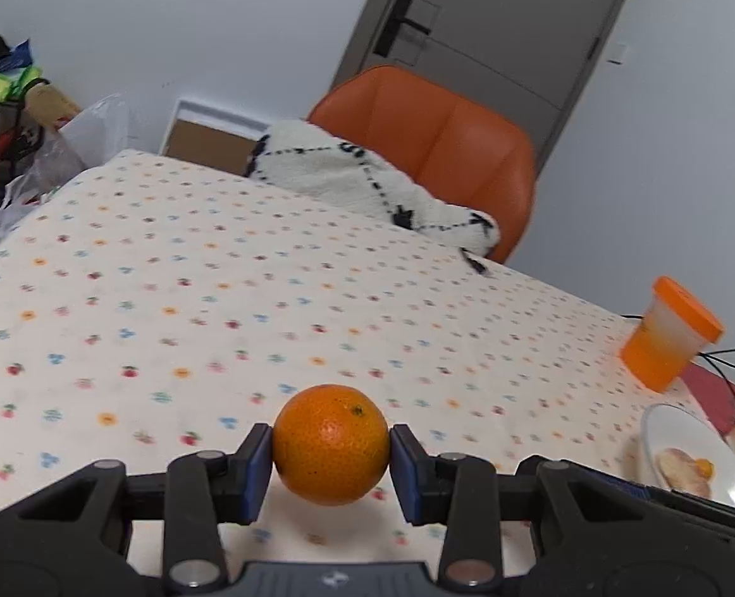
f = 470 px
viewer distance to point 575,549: 6.1 cm
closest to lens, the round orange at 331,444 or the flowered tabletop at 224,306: the round orange
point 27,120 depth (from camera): 121.7 cm
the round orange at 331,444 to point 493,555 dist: 7.5 cm
